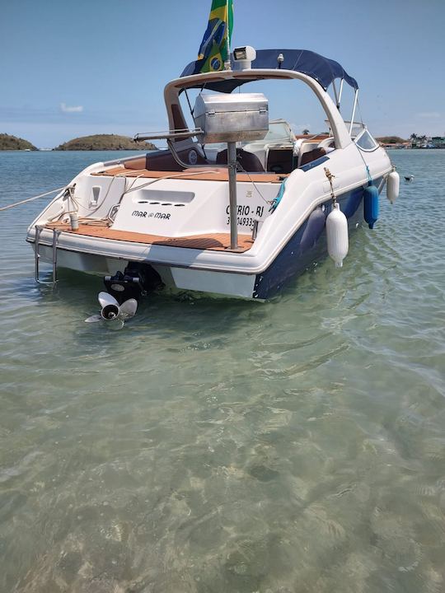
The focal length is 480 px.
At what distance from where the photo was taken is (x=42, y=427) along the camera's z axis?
3.04 meters

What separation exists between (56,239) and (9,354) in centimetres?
160

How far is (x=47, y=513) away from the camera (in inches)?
93.9

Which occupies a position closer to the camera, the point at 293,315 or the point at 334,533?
the point at 334,533

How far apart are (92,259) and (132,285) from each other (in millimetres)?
805

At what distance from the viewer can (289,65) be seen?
6.90m

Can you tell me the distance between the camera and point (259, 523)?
7.62ft

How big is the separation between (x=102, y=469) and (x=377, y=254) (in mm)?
5880

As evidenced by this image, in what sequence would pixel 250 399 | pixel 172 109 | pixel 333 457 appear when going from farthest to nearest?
pixel 172 109 → pixel 250 399 → pixel 333 457

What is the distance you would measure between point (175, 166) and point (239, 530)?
20.1 ft

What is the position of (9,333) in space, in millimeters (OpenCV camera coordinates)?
(-2009, 354, 4547)

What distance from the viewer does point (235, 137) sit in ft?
13.1

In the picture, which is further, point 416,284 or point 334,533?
point 416,284

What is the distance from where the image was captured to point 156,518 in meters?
2.36

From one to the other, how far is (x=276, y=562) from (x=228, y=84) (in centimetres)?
734

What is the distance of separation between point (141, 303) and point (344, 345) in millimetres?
2176

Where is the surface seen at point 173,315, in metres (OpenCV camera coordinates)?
(-0.49, 0.19, 4.84)

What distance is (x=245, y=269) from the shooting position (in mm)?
4215

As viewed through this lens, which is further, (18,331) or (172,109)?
(172,109)

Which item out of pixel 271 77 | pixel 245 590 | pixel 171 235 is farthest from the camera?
pixel 271 77

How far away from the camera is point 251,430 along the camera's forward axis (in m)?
3.01

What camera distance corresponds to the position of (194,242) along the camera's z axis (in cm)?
473

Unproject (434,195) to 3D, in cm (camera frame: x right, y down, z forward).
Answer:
(672, -319, 1526)
